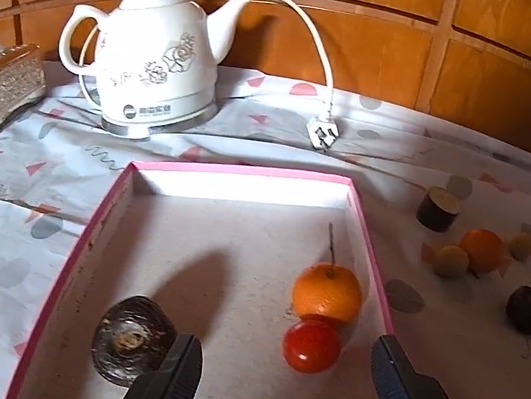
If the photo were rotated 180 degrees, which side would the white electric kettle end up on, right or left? right
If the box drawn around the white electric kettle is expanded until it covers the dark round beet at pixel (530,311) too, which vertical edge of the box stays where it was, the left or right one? left
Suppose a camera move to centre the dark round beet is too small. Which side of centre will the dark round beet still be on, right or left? right
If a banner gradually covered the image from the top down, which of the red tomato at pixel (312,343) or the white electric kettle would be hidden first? the white electric kettle
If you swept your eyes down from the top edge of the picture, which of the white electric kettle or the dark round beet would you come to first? the white electric kettle
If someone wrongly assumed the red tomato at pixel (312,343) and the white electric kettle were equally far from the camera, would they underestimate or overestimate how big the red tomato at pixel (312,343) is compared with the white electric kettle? overestimate
